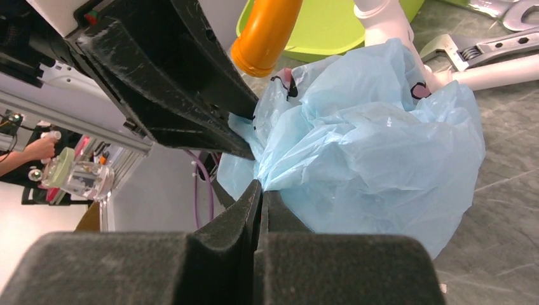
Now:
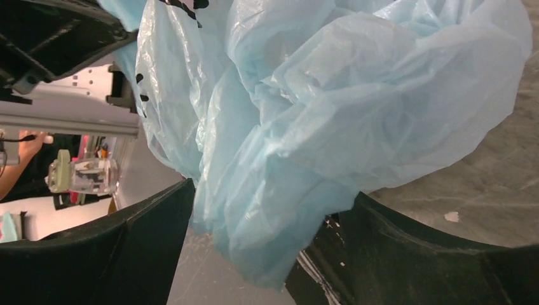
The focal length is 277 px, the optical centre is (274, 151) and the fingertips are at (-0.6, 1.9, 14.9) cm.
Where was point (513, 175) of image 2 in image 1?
[492, 264]
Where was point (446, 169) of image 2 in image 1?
[445, 249]
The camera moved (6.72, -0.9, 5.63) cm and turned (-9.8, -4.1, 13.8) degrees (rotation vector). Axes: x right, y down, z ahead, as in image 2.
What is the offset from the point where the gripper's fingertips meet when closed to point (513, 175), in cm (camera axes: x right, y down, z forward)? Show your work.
In image 1: (492, 264)
Lens distortion: small, but there's too little parallax to triangulate reliably
Estimated depth ~ 19.8 cm
Right of the camera ~ 17.4 cm
Down from the camera ~ 1.8 cm
Offset = (right, down, depth) - fingertips = (17.4, 1.8, 19.8) - (-0.6, 1.9, 14.9) = (18.0, -0.1, 4.9) cm
If I closed now, would that point be between the fingertips? no
